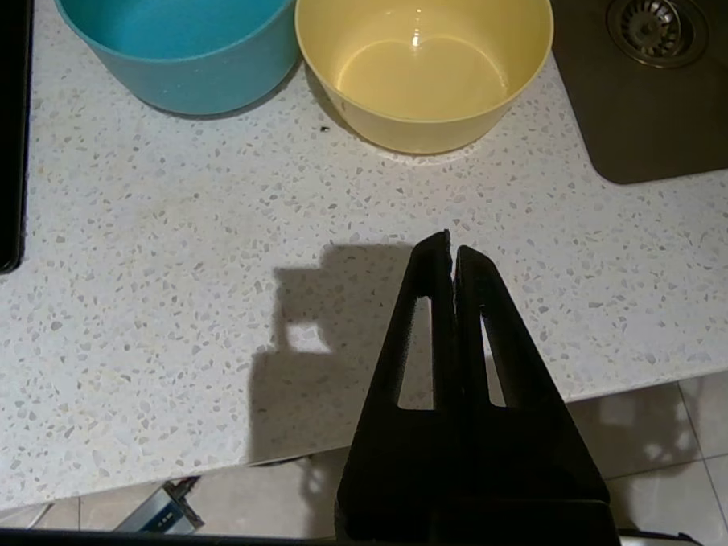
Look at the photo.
point (512, 230) camera distance: 10.5 in
more remote of the table at (122, 317) and point (49, 59): point (49, 59)
range to point (203, 191): 11.0 in
depth to point (624, 185): 10.7 in
sensor-to-point (240, 313) distance: 10.3 in
point (38, 162) camera range: 11.4 in
distance camera to point (492, 143): 11.1 in
Euclidean point (49, 59)–the table at (122, 317): 6.5 in
